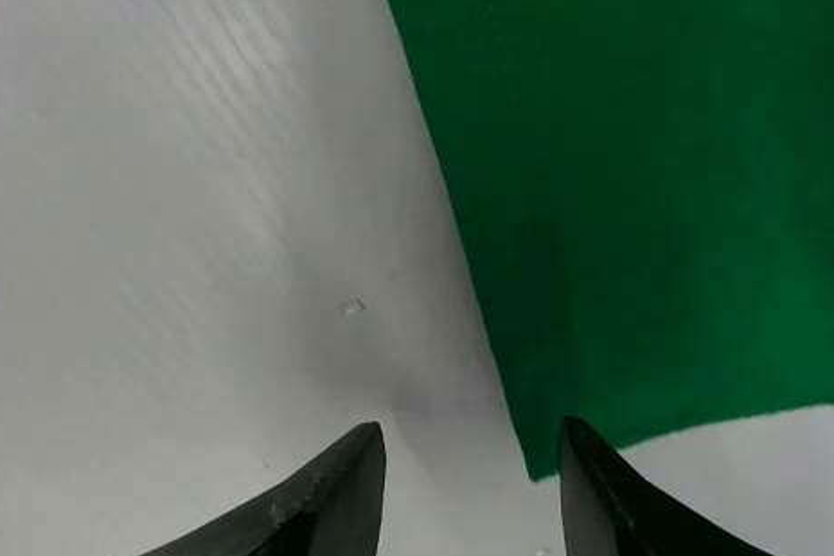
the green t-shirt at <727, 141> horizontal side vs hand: Right
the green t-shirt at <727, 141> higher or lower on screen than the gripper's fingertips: Higher
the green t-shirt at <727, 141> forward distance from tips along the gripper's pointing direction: 0.03 m
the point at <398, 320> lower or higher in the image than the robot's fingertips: Higher
